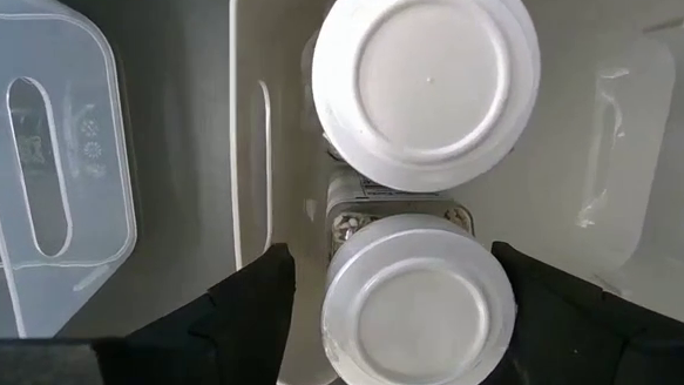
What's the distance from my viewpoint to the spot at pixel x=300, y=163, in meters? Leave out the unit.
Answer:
0.16
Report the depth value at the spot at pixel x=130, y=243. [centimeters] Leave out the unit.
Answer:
19
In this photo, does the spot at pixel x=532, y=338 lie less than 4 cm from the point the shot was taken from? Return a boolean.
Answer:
false
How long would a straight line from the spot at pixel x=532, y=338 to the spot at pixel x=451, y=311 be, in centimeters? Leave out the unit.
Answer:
2
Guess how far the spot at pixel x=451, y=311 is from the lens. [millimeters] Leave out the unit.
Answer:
76
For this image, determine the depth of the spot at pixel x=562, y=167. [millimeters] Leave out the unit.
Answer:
181
